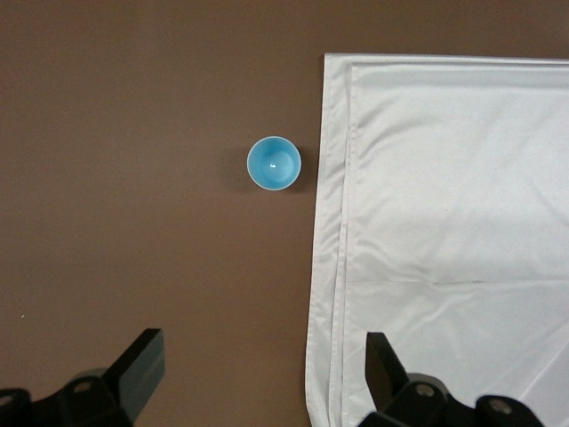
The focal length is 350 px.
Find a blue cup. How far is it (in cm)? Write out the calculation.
Pixel: (273, 159)
Opposite edges: (274, 136), (274, 189)
Size in pixels = 189 − 136 = 53 px
True size ≈ 8.3 cm
Distance from the camera = focal length × true size ÷ size in pixels = 350 × 8.3 ÷ 53 = 54.8 cm
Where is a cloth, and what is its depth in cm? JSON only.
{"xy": [441, 224], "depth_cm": 56.5}
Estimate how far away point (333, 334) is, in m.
0.58
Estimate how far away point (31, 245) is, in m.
0.59
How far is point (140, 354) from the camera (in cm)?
12.7
